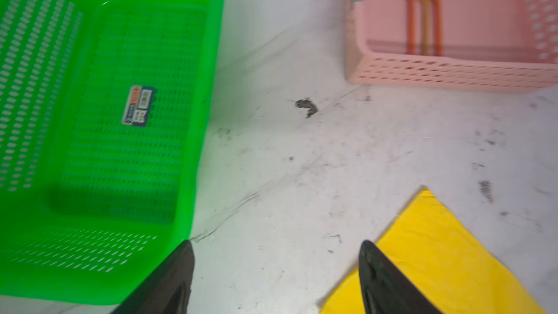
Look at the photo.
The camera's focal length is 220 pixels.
To end up at the pink basket near x=511, y=49, should the green basket near x=100, y=18 be nudged left or right? right
Based on this camera view, which vertical direction (down or up) increases the gripper's clearance from the green basket near x=100, y=18? down
If the gripper travels 200 millimetres the way it's pointing, do its fingertips pass the point level with the pink basket near x=511, y=49? (Y/N) N
